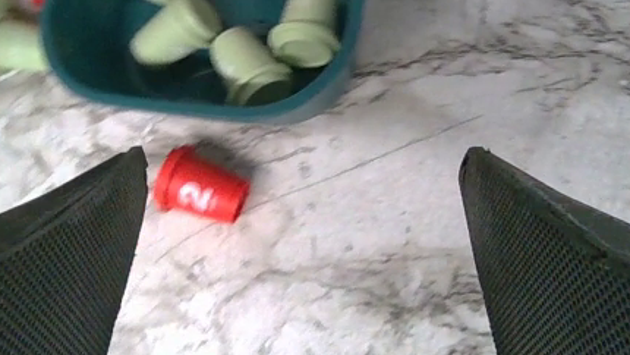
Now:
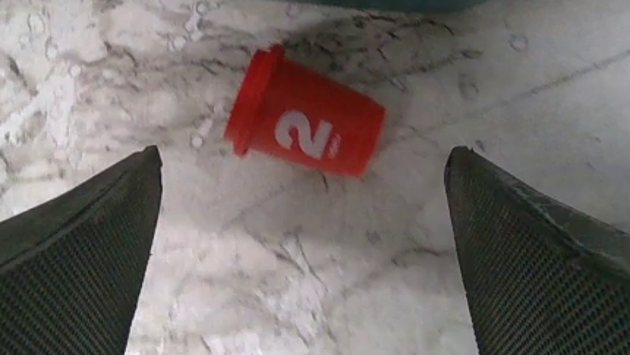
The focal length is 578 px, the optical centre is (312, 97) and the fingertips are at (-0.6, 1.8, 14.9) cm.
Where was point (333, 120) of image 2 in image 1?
[213, 188]
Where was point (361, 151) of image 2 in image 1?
[229, 207]
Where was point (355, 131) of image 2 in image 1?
[226, 194]
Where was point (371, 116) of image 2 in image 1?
[238, 186]
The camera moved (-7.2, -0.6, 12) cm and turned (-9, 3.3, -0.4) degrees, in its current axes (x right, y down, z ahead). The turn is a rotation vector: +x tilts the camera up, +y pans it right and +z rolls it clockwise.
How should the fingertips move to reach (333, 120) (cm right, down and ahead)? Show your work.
In image 1: (213, 188)
Lens distortion: small
Corrected for the turn = (213, 188) rotated by (9, -3.3, 0.4) degrees = (179, 96)
Disparity in x = 179 - 333 = -154 px
Pixels from centre = 179 - 312 = -133 px
Depth = (focal length * move right - pixels from centre * move ahead) / disparity = (578 * (-7.2) - (-133) * 12) / (-154) = (-4161.6 - (-1596)) / (-154) = -2565.6 / (-154) = 16.7 cm
Right of the camera = (x - centre x) * depth / focal length = (333 - 312) * 16.7 / 578 = 0.6 cm
Down from the camera = (y - centre y) * depth / focal length = (120 - 97) * 16.7 / 578 = 0.7 cm
Offset = (right, down, depth) - fingertips = (0.6, 0.7, 16.7) - (-0.6, 1.8, 14.9) = (1.2, -1.1, 1.8) cm
Between the fingers? no
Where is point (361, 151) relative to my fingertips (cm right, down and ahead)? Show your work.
In image 1: (229, 207)
Lens distortion: small
Corrected for the turn = (229, 207) rotated by (9, -3.3, 0.4) degrees = (196, 115)
Disparity in x = 196 - 361 = -165 px
Pixels from centre = 196 - 312 = -116 px
Depth = (focal length * move right - pixels from centre * move ahead) / disparity = (578 * (-7.2) - (-116) * 12) / (-165) = (-4161.6 - (-1392)) / (-165) = -2769.6 / (-165) = 16.8 cm
Right of the camera = (x - centre x) * depth / focal length = (361 - 312) * 16.8 / 578 = 1.4 cm
Down from the camera = (y - centre y) * depth / focal length = (151 - 97) * 16.8 / 578 = 1.6 cm
Offset = (right, down, depth) - fingertips = (1.4, 1.6, 16.8) - (-0.6, 1.8, 14.9) = (2.0, -0.2, 1.9) cm
Between the fingers? maybe
